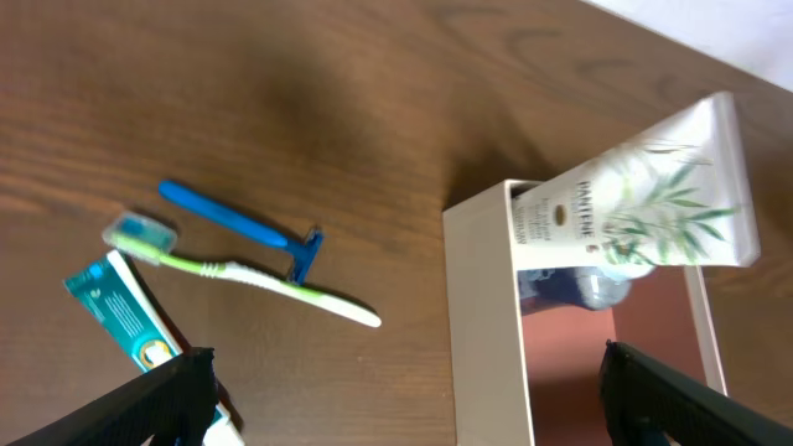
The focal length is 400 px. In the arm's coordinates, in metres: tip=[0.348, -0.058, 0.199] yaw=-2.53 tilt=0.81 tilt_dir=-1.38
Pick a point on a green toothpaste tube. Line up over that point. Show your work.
Green toothpaste tube: at (105, 289)
Where the gripper would land: (276, 343)
Offset right in the picture: about -0.104 m
Offset up in the picture: about 0.030 m
Picture right, in the arm's axes = (cos(yaw), sin(yaw)) = (cos(-2.53), sin(-2.53)) = (-0.819, -0.574)
Picture up, in the arm's axes = (-sin(yaw), cos(yaw)) = (0.574, -0.819)
Move = offset right * picture right + offset up * picture up = -0.104 * (-0.819, -0.574) + 0.030 * (0.574, -0.819) = (0.102, 0.035) m
Goal = tip + move = (0.348, -0.058) + (0.102, 0.035) = (0.450, -0.023) m
Distance to move = sqrt(0.102^2 + 0.035^2) = 0.108 m
Lined up already (within 0.02 m)? 0.108 >= 0.02, so no
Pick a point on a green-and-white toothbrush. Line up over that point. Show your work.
Green-and-white toothbrush: at (232, 271)
Where the gripper would land: (276, 343)
Offset right in the picture: about -0.035 m
Offset up in the picture: about 0.046 m
Picture right, in the arm's axes = (cos(yaw), sin(yaw)) = (cos(-2.53), sin(-2.53)) = (-0.819, -0.574)
Picture up, in the arm's axes = (-sin(yaw), cos(yaw)) = (0.574, -0.819)
Move = offset right * picture right + offset up * picture up = -0.035 * (-0.819, -0.574) + 0.046 * (0.574, -0.819) = (0.055, -0.018) m
Goal = tip + move = (0.348, -0.058) + (0.055, -0.018) = (0.403, -0.076) m
Distance to move = sqrt(0.055^2 + (-0.018)^2) = 0.058 m
Lined up already (within 0.02 m)? 0.058 >= 0.02, so no
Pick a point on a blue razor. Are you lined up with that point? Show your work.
Blue razor: at (177, 193)
Where the gripper would land: (276, 343)
Offset right in the picture: about -0.075 m
Offset up in the picture: about 0.095 m
Picture right, in the arm's axes = (cos(yaw), sin(yaw)) = (cos(-2.53), sin(-2.53)) = (-0.819, -0.574)
Picture up, in the arm's axes = (-sin(yaw), cos(yaw)) = (0.574, -0.819)
Move = offset right * picture right + offset up * picture up = -0.075 * (-0.819, -0.574) + 0.095 * (0.574, -0.819) = (0.116, -0.035) m
Goal = tip + move = (0.348, -0.058) + (0.116, -0.035) = (0.464, -0.093) m
Distance to move = sqrt(0.116^2 + (-0.035)^2) = 0.121 m
Lined up (within 0.02 m)? 0.121 >= 0.02, so no
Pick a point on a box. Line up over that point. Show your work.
Box: at (560, 336)
Where the gripper would land: (276, 343)
Offset right in the picture: about 0.253 m
Offset up in the picture: about 0.007 m
Picture right, in the arm's axes = (cos(yaw), sin(yaw)) = (cos(-2.53), sin(-2.53)) = (-0.819, -0.574)
Picture up, in the arm's axes = (-sin(yaw), cos(yaw)) = (0.574, -0.819)
Move = offset right * picture right + offset up * picture up = 0.253 * (-0.819, -0.574) + 0.007 * (0.574, -0.819) = (-0.203, -0.151) m
Goal = tip + move = (0.348, -0.058) + (-0.203, -0.151) = (0.145, -0.209) m
Distance to move = sqrt((-0.203)^2 + (-0.151)^2) = 0.253 m
Lined up already (within 0.02 m)? 0.253 >= 0.02, so no
